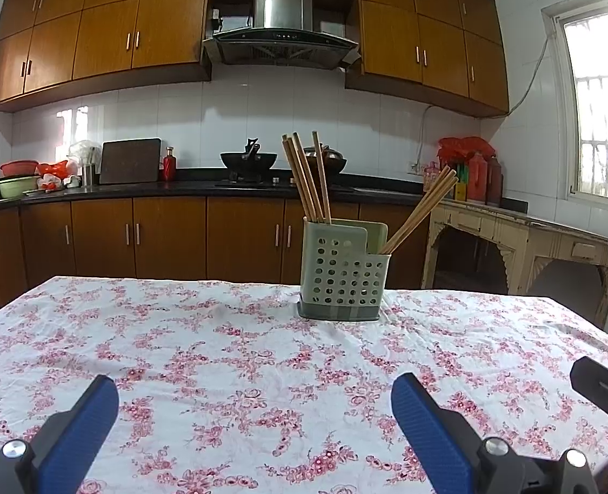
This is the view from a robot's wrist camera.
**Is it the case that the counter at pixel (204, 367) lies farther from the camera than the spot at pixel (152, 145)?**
Nope.

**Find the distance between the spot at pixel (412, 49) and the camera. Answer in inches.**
About 67.2 inches.

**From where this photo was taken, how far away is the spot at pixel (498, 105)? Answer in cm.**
About 185.4 centimeters.

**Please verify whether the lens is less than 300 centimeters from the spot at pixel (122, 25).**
Yep.

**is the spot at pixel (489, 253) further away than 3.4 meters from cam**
Nope.

